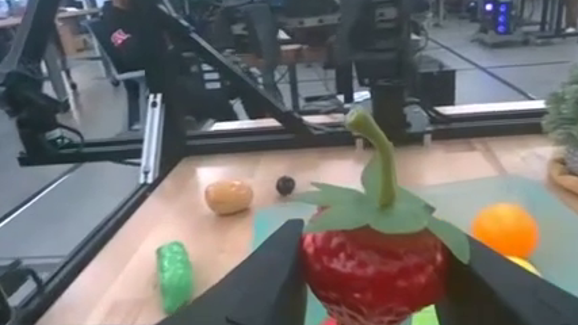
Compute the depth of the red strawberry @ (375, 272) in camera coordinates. about 76 millimetres
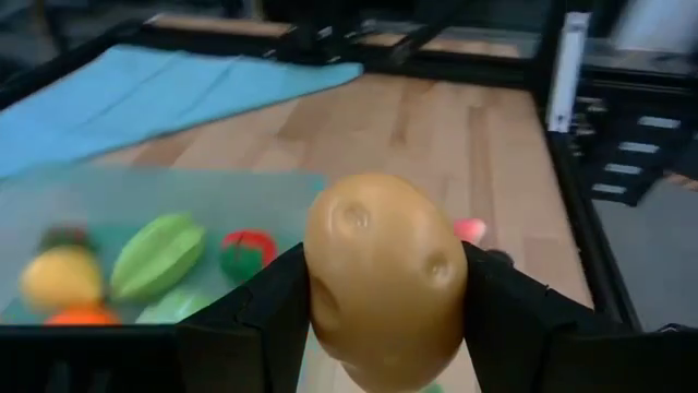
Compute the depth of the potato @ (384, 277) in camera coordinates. about 79 millimetres
